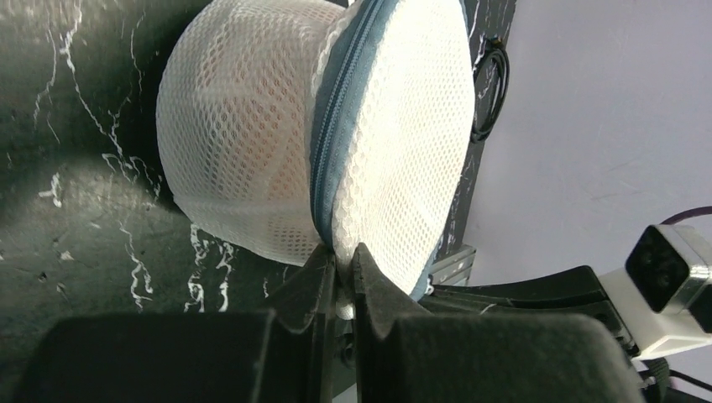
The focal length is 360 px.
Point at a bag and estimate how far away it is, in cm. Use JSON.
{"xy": [315, 112], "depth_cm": 11.4}
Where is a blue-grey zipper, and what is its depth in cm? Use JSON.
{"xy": [322, 153], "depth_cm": 11.2}
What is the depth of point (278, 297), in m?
0.09
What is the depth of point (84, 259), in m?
0.19
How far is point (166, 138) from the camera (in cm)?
17.2
